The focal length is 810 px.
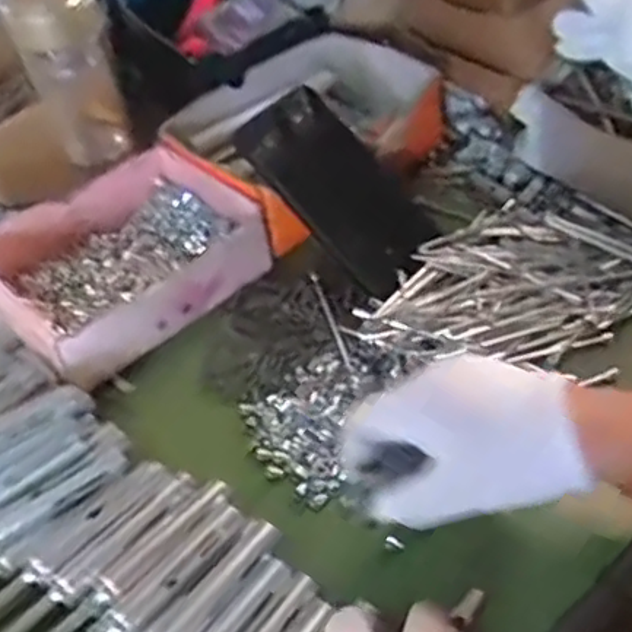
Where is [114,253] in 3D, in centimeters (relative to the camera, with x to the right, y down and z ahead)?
(-15.6, -4.8, 63.4)

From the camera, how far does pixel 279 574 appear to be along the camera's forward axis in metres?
0.425

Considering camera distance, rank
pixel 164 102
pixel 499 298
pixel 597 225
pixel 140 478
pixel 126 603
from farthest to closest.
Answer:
pixel 164 102
pixel 597 225
pixel 499 298
pixel 140 478
pixel 126 603

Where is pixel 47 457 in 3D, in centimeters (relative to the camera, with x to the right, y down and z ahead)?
(-16.0, 8.4, 47.8)

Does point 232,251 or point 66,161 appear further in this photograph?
point 66,161

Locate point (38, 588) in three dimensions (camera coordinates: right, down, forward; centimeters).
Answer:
(-15.0, 14.7, 42.8)

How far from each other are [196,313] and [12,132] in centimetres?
22.2

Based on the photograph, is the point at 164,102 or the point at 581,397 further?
the point at 164,102

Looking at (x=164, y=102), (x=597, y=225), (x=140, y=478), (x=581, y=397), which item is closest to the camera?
(x=581, y=397)

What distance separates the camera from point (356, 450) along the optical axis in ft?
1.290

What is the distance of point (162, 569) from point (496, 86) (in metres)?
0.459

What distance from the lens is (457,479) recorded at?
15.01 inches

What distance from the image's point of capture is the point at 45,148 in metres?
0.650

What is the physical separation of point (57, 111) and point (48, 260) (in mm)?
110

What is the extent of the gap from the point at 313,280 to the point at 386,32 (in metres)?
0.289

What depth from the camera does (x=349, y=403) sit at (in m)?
0.507

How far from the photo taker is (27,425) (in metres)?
0.486

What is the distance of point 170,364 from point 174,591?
0.177 metres

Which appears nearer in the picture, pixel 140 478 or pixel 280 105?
pixel 140 478

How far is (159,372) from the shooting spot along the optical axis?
554mm

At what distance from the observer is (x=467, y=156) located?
66.3cm

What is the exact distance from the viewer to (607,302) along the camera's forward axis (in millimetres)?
544

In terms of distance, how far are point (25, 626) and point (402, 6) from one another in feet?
1.854
